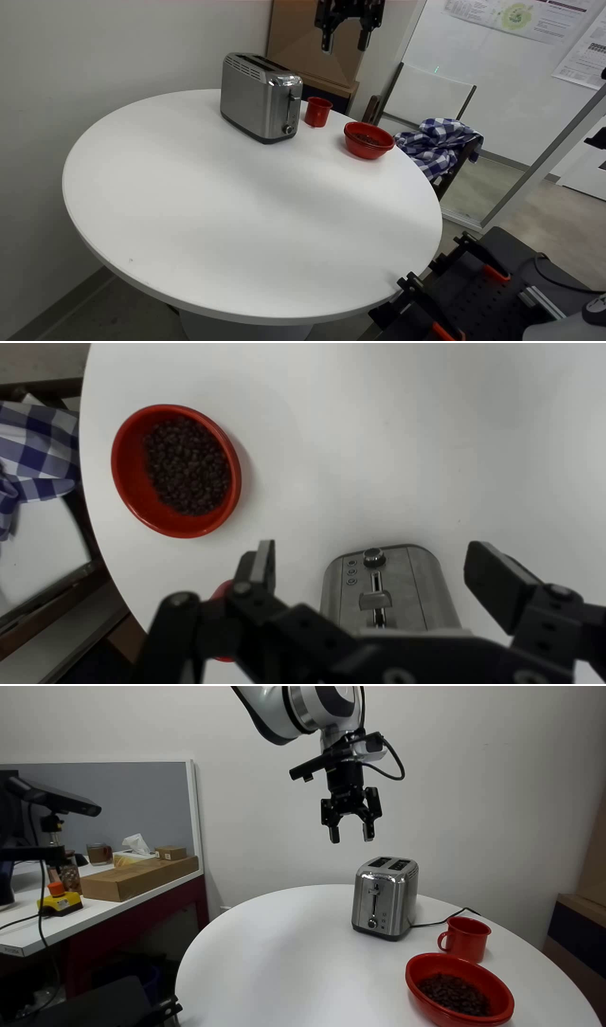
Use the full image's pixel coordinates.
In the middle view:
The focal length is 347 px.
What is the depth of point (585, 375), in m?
0.36
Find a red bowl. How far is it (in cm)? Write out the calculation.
Position in the image: (130, 468)
Edges: (125, 420), (225, 520)
Size in the image = √((225 - 125)² + (520 - 420)²) = 141 px
Physical size ≈ 16.6 cm
Depth = focal length × physical size / size in the image = 347 × 16.6 / 141 = 40.9 cm
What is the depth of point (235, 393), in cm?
43.6
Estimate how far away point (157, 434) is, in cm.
44.0
